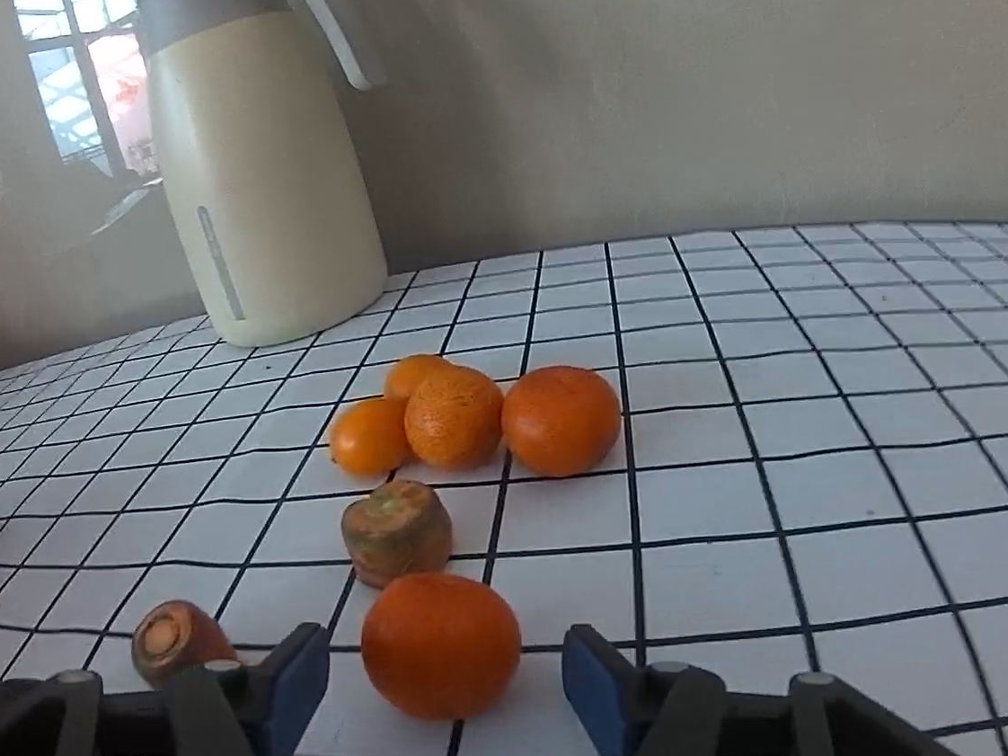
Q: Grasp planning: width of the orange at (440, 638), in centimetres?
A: 3.9 centimeters.
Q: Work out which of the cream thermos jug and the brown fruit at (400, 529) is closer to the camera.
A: The brown fruit.
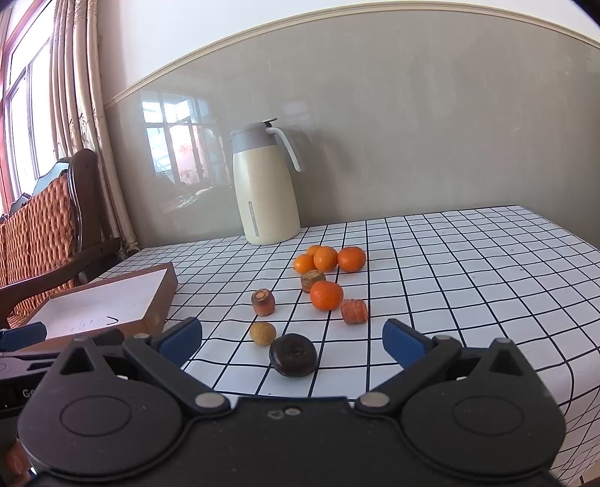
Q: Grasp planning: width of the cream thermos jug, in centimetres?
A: 12.5 centimeters.
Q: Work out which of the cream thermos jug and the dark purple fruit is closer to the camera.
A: The dark purple fruit.
